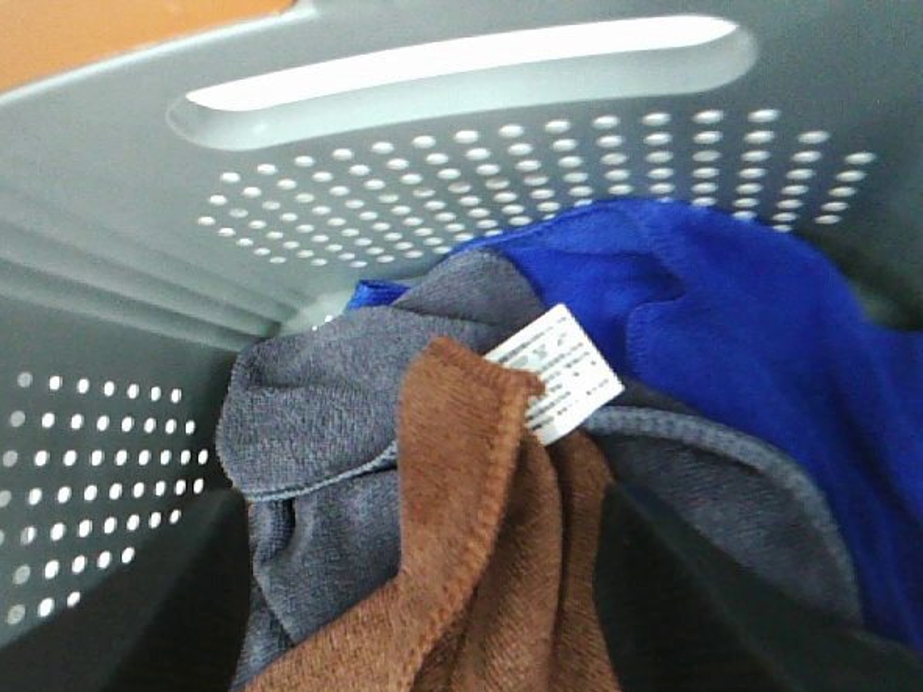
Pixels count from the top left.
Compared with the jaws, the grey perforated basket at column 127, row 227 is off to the left.
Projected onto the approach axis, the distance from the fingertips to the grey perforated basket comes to 4 inches.
